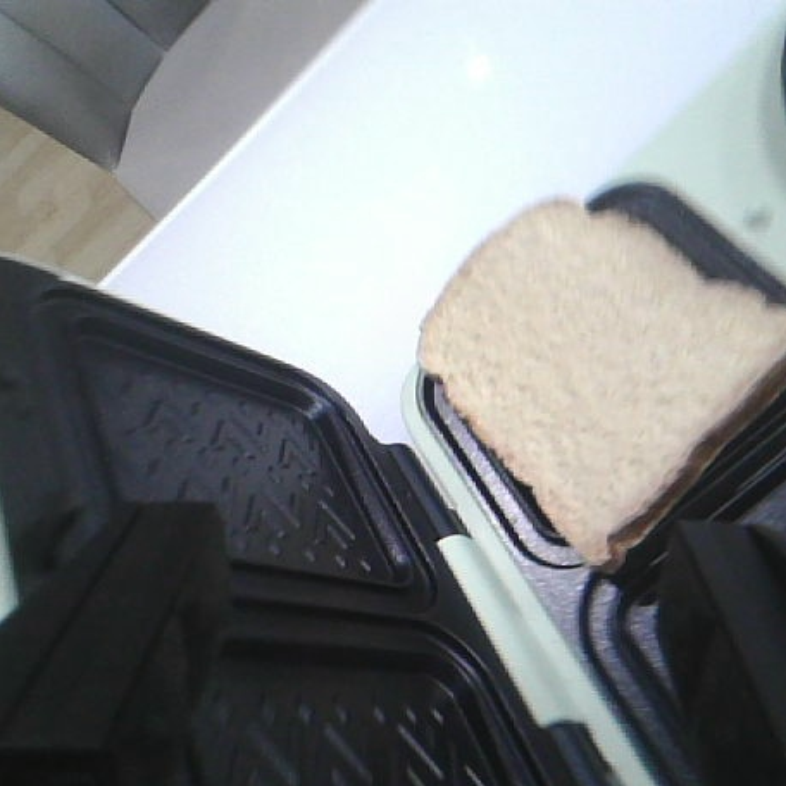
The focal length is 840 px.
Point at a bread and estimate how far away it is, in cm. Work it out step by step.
Location: (605, 366)
Edge pixels: (500, 457), (685, 259)
Span in the image = √((685 − 500)² + (457 − 259)²) = 271 px
Actual span ≈ 9.9 cm
Distance from the camera = focal length × actual span / span in the image = 840 × 9.9 / 271 = 30.7 cm
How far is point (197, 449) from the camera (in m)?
0.253
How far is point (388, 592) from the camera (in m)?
0.271
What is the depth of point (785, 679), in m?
0.080
